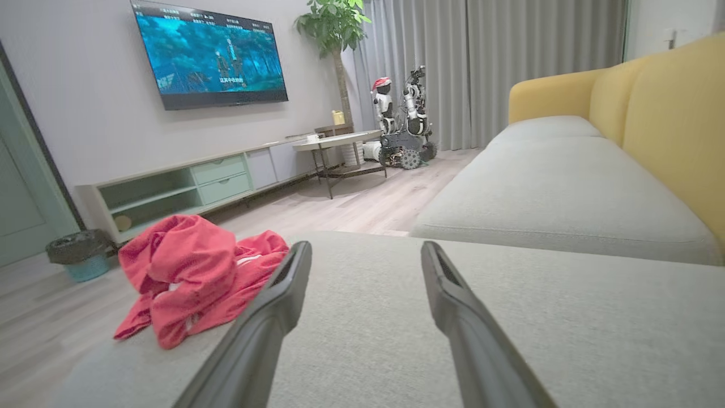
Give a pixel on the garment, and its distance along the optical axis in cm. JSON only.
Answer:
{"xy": [190, 272], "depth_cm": 35.2}

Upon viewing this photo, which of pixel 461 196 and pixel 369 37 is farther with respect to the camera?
pixel 369 37

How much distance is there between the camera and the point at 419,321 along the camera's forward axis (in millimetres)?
297

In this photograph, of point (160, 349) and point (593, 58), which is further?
point (593, 58)

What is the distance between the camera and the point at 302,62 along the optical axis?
122.77 inches

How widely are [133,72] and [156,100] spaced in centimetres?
20.2

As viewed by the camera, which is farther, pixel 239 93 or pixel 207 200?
pixel 239 93

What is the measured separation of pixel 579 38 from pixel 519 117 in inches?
45.82

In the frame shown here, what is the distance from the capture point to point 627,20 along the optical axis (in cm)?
236.5

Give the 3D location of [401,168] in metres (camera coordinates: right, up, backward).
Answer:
(0.419, 0.652, -3.070)

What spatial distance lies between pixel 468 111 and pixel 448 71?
1.787 ft

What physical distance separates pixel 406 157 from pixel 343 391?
2.900 meters

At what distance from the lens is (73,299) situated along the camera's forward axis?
134.5 centimetres

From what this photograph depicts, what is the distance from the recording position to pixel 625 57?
7.931ft

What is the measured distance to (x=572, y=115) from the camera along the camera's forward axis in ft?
7.144

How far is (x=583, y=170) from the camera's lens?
2.485ft

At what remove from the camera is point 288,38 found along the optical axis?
292.9 cm

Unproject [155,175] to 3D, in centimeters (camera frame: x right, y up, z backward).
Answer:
(-149.2, 36.9, -196.9)
